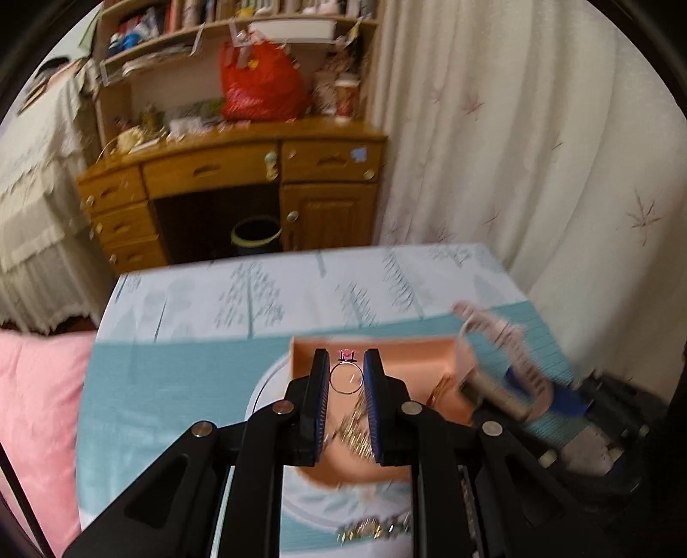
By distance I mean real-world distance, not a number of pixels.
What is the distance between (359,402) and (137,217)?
100.4cm

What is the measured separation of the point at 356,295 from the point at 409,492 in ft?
0.79

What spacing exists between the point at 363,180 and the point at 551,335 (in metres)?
0.75

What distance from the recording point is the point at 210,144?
0.66 meters

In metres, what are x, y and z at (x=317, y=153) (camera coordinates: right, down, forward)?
(-0.077, -0.438, 0.759)

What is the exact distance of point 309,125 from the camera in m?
0.78

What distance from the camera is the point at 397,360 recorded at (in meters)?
0.26

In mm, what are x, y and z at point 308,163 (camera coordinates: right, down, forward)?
(-106, -411, 781)

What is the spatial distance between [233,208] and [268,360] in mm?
1131

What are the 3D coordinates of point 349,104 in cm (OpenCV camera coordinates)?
(3.0, -69.9, 81.5)

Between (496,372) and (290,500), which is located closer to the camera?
(290,500)

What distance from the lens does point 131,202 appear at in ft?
2.28

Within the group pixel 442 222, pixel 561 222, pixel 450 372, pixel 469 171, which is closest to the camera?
pixel 450 372

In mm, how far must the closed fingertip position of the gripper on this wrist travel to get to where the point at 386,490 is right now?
155

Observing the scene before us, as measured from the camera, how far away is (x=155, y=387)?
22.1 cm

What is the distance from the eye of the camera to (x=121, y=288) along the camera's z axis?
0.31 m

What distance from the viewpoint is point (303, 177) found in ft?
2.65

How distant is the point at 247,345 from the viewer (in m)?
0.28

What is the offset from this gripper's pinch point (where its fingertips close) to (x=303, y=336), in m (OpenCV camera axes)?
(-0.042, 0.016, 0.161)

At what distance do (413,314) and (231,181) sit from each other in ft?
2.44

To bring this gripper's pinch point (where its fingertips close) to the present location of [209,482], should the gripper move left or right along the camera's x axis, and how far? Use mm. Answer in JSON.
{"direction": "left", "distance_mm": 34}

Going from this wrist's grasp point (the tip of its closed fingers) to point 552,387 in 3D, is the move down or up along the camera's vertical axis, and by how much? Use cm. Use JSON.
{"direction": "down", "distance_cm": 2.0}

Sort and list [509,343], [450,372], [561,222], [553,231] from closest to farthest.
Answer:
[509,343] → [450,372] → [561,222] → [553,231]

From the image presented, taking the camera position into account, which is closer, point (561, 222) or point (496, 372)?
point (496, 372)

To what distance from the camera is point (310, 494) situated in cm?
17.6

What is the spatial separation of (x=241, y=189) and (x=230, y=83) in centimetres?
52.5

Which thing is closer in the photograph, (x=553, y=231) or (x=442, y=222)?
(x=553, y=231)
